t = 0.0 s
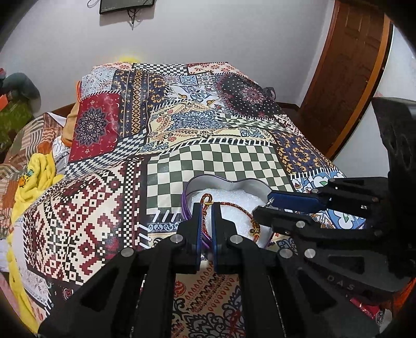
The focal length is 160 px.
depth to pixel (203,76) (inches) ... 22.8
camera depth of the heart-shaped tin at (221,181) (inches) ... 6.5
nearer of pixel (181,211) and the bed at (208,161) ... pixel (181,211)
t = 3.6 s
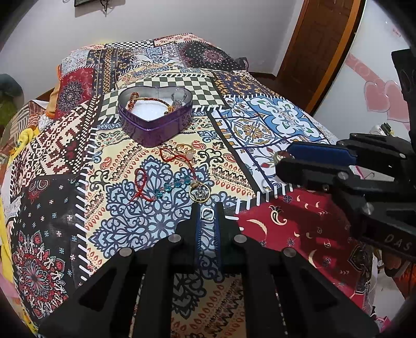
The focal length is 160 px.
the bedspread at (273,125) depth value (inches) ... 9.0
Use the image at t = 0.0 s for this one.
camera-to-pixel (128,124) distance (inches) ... 15.0
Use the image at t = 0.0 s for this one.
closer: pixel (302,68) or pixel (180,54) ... pixel (180,54)
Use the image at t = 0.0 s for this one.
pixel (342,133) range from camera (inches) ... 32.9
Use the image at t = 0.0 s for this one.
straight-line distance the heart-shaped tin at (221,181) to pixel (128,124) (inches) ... 13.5
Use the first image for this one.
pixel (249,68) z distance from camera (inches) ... 51.6
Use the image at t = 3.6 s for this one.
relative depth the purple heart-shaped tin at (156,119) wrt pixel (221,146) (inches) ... -1.3
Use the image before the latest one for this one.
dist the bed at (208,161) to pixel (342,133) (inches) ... 46.7
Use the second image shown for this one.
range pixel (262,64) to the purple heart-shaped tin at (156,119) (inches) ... 83.5
